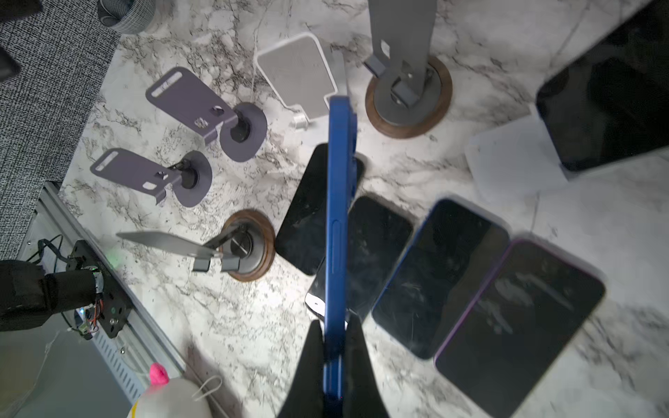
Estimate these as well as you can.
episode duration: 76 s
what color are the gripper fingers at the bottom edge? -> The gripper fingers are black.
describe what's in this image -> A gripper holds a thin blue device edge-on above a marble-patterned surface with several phones lying on it and metal stands around them.
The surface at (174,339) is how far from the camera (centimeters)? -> 36.3
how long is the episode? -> The episode is 76 s long.
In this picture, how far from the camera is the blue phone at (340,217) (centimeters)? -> 8.2
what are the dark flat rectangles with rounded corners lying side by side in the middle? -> They're smartphones lying on the marble-patterned surface.
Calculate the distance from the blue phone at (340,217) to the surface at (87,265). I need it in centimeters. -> 59.5
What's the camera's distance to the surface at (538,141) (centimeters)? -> 21.6
